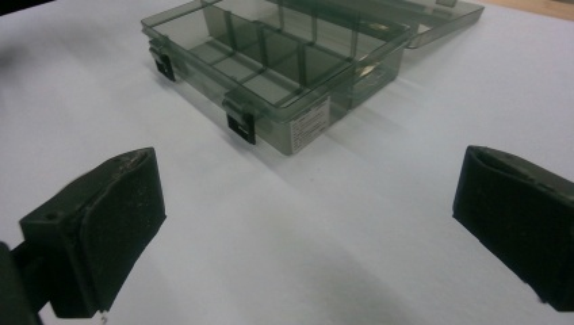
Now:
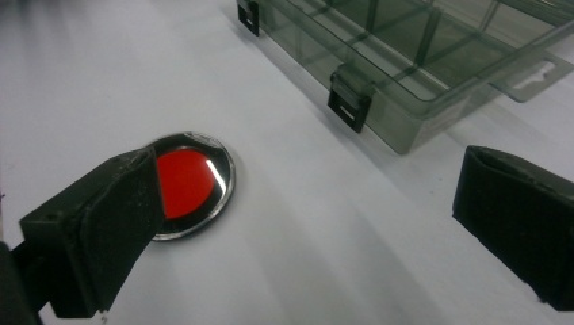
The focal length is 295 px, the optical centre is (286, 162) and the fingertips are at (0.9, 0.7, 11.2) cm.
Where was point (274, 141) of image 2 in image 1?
[186, 162]
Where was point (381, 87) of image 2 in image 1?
[255, 104]
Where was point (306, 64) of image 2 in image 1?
[215, 98]
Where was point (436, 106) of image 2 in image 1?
[293, 110]
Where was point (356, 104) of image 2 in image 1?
[242, 121]
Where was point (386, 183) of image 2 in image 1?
[276, 179]
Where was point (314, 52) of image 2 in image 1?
[217, 87]
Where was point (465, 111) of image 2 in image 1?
[334, 114]
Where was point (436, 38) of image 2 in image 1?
[313, 63]
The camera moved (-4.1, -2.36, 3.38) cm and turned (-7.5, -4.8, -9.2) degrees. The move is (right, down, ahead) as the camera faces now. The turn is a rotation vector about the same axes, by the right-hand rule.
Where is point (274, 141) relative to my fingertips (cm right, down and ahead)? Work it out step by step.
Match in image 1: (186, 162)
Lens distortion: small
Corrected for the turn = (186, 162) rotated by (7.5, 4.8, 9.2) degrees = (216, 110)
Disparity in x = 216 - 274 = -58 px
Pixels from centre = 216 - 286 = -70 px
Depth = (focal length * move right - pixels from centre * move ahead) / disparity = (295 * (-4.1) - (-70) * 3.38) / (-58) = (-1209.5 - (-236.6)) / (-58) = -972.9 / (-58) = 16.8 cm
Right of the camera = (x - centre x) * depth / focal length = (274 - 286) * 16.8 / 295 = -0.7 cm
Down from the camera = (y - centre y) * depth / focal length = (141 - 162) * 16.8 / 295 = -1.2 cm
Offset = (right, down, depth) - fingertips = (-0.7, -1.2, 16.8) - (0.9, 0.7, 11.2) = (-1.6, -1.9, 5.6) cm
Between the fingers? no
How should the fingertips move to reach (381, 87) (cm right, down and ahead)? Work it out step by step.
Match in image 1: (255, 104)
Lens distortion: small
Corrected for the turn = (255, 104) rotated by (7.5, 4.8, 9.2) degrees = (292, 61)
Disparity in x = 292 - 381 = -89 px
Pixels from centre = 292 - 286 = 6 px
Depth = (focal length * move right - pixels from centre * move ahead) / disparity = (295 * (-4.1) - 6 * 3.38) / (-89) = (-1209.5 - 20.28) / (-89) = -1229.78 / (-89) = 13.8 cm
Right of the camera = (x - centre x) * depth / focal length = (381 - 286) * 13.8 / 295 = 4.4 cm
Down from the camera = (y - centre y) * depth / focal length = (87 - 162) * 13.8 / 295 = -3.5 cm
Offset = (right, down, depth) - fingertips = (4.4, -3.5, 13.8) - (0.9, 0.7, 11.2) = (3.5, -4.2, 2.6) cm
Between the fingers? no
